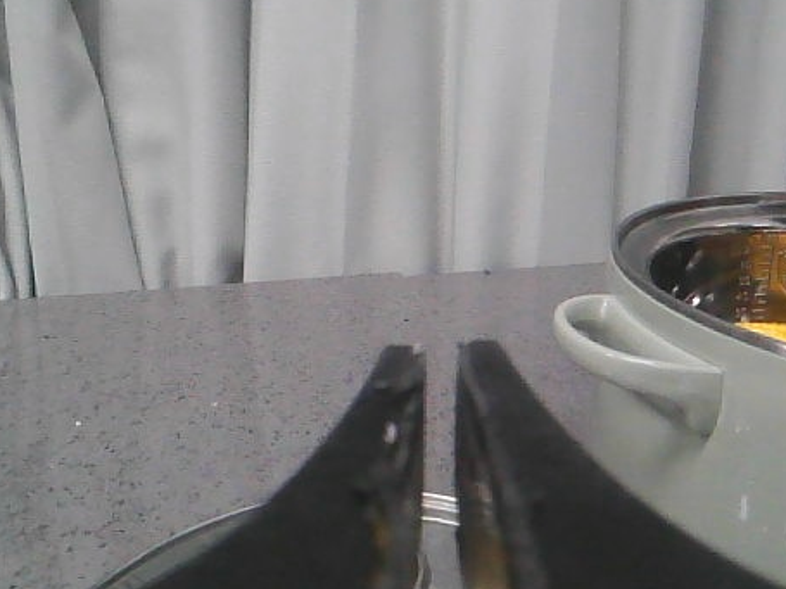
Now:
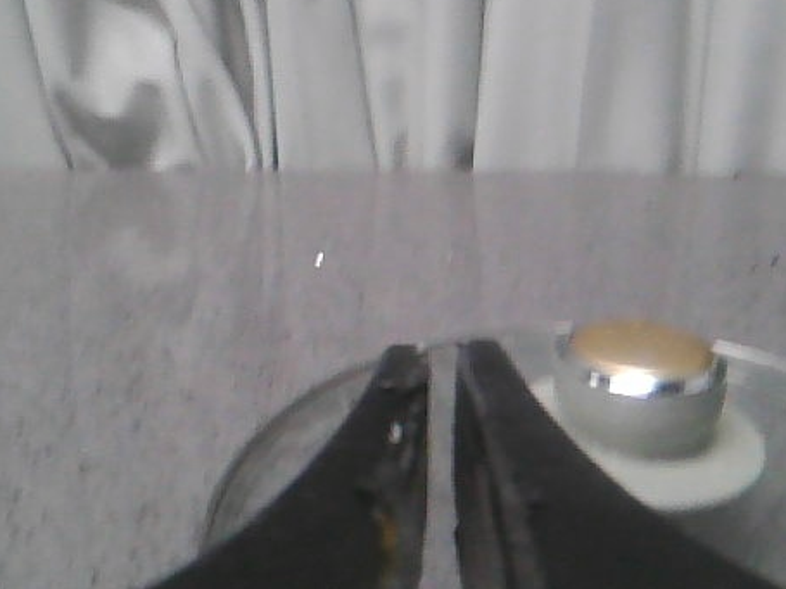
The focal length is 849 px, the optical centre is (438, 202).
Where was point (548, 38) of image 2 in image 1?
[311, 153]
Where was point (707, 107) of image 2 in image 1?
[460, 209]
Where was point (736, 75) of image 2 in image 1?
[483, 180]
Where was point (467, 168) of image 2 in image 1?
[237, 281]
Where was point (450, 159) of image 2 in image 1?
[220, 273]
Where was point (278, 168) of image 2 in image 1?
[36, 296]
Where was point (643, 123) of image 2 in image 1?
[404, 226]
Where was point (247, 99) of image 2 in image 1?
out of view
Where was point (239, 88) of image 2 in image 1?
out of view
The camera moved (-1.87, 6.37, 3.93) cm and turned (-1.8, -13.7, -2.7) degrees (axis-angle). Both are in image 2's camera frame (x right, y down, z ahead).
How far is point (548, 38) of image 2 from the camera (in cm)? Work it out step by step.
Match in image 1: (311, 153)
Lens distortion: small
Without the rotation = (311, 153) rotated by (1.8, 13.7, 2.7) degrees = (518, 125)
Parallax in y = 125 - 38 = 87 px
Pixels from centre = 125 - 202 = -77 px
Depth = (focal length * move down - pixels from centre * move ahead) / parallax = (849 * 6.37 - (-77) * 3.93) / 87 = (5408.13 - (-302.61)) / 87 = 5710.74 / 87 = 65.6 cm
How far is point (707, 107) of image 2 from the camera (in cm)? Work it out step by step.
Match in image 1: (460, 209)
Lens distortion: small
Without the rotation = (460, 209) rotated by (1.8, 13.7, 2.7) degrees = (669, 188)
Parallax in y = 188 - 107 = 81 px
Pixels from centre = 188 - 202 = -14 px
Depth = (focal length * move down - pixels from centre * move ahead) / parallax = (849 * 6.37 - (-14) * 3.93) / 81 = (5408.13 - (-55.02)) / 81 = 5463.15 / 81 = 67.4 cm
